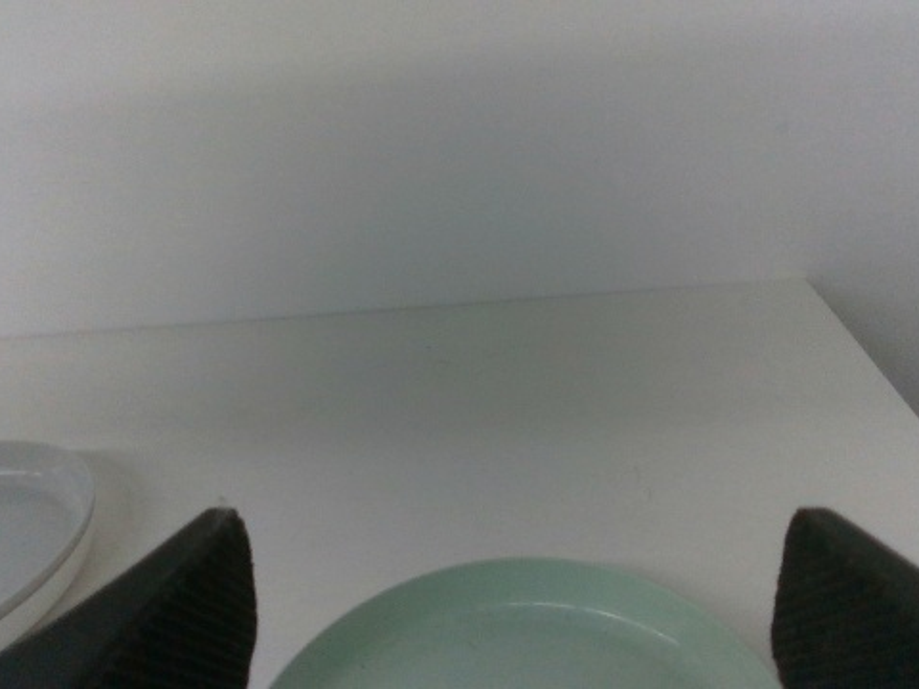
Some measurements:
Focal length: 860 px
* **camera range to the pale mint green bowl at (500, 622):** 353 millimeters
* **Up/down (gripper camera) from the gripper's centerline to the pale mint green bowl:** Down
